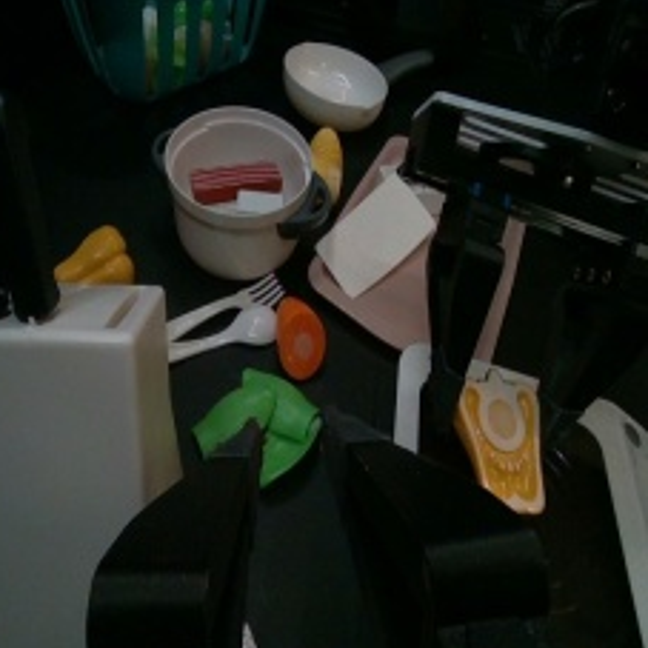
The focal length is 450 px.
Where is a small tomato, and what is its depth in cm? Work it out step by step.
Pixel: (298, 341)
Edge pixels: (278, 339), (326, 339)
Size in the image = 326 - 278 = 48 px
True size ≈ 3.1 cm
Depth = focal length · true size / size in the image = 450 · 3.1 / 48 = 29.1 cm
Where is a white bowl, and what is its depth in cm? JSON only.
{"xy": [338, 78], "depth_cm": 45.0}
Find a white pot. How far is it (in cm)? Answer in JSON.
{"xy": [235, 241], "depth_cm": 29.8}
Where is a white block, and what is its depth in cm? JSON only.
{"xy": [47, 426], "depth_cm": 13.8}
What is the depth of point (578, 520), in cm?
23.3
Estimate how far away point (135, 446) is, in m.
0.142
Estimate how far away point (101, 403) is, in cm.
13.8
